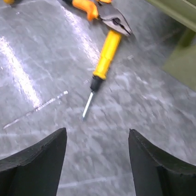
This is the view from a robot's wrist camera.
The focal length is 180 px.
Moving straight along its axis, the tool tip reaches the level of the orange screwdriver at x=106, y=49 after 5 inches.
